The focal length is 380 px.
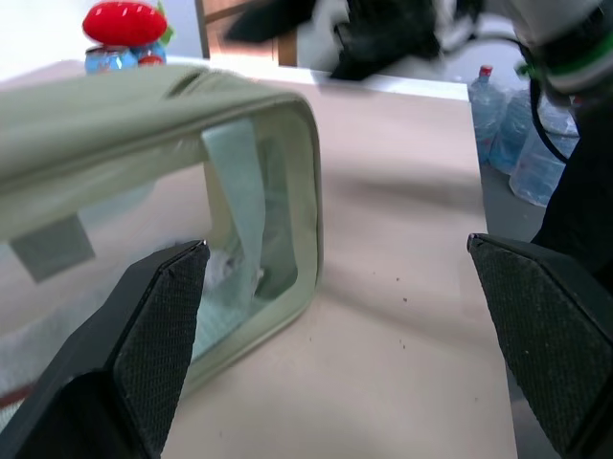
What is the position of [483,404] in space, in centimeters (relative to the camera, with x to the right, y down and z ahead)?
(9.5, 9.7, 20.4)

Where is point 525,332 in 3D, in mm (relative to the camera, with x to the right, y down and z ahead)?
(45, 22, 78)

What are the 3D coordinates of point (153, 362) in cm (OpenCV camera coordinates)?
(-2.8, 2.4, 6.7)

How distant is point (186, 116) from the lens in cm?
14.7

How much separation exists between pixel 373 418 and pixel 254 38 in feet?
0.75

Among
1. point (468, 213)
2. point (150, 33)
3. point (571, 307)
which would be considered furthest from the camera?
point (150, 33)

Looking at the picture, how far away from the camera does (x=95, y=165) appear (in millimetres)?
123

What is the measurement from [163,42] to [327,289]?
1.447ft

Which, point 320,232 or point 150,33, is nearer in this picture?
point 320,232

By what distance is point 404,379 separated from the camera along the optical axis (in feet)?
0.71

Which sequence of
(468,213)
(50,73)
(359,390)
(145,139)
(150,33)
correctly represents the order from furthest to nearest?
(50,73), (150,33), (468,213), (359,390), (145,139)

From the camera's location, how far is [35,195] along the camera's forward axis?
11.9 centimetres

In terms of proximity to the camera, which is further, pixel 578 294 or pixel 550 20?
pixel 550 20

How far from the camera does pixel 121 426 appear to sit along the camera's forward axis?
0.197 ft

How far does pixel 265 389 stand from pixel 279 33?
0.21 metres

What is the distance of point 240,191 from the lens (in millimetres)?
175

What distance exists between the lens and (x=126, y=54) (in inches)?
18.41

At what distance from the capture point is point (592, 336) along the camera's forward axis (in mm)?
61

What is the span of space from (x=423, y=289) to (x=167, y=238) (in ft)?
0.66

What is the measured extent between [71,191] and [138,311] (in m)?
0.08

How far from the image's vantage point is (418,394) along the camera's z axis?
0.686 ft

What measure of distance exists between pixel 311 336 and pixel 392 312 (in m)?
0.06

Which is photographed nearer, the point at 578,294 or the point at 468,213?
the point at 578,294
